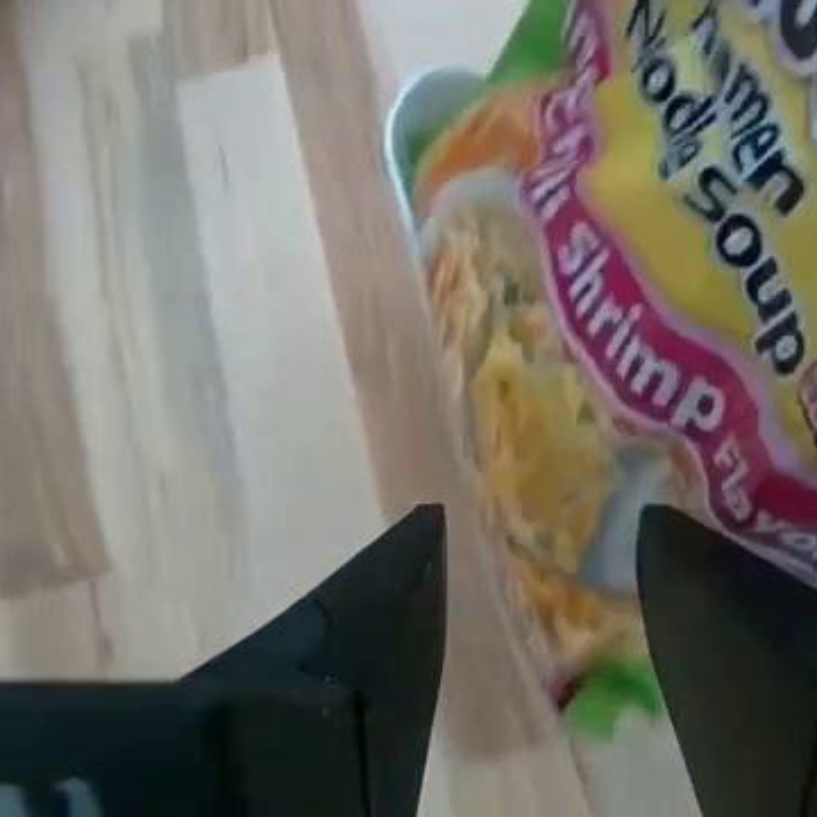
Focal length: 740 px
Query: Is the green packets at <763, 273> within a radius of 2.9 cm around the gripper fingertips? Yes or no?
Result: no
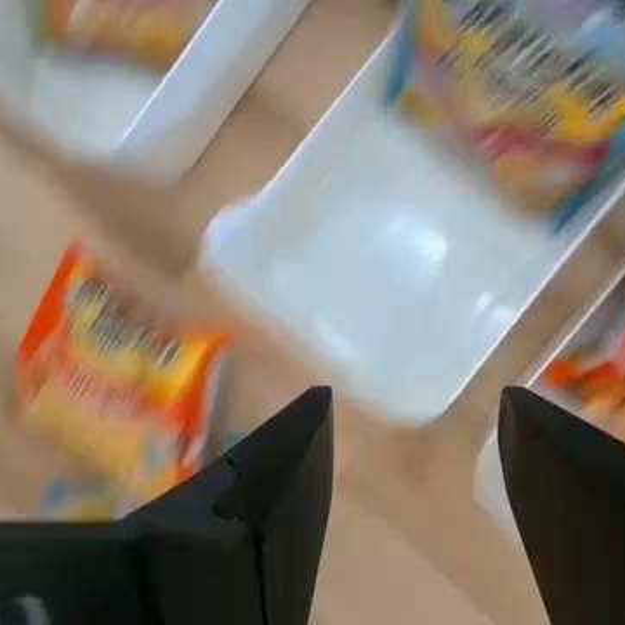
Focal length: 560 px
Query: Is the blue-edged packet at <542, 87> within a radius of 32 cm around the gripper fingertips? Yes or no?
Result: yes
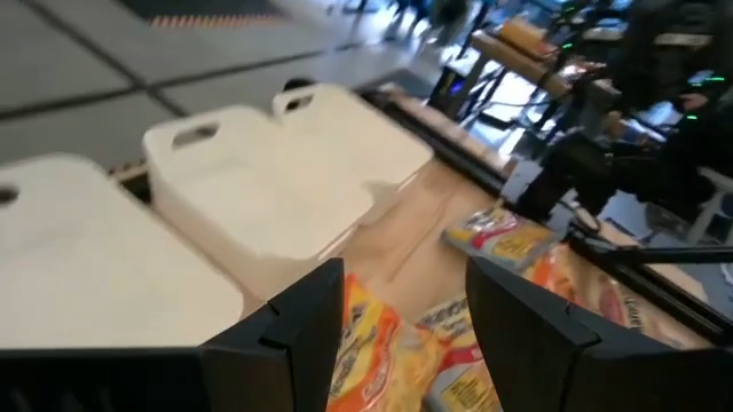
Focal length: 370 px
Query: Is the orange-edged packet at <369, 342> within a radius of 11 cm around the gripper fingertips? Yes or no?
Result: no
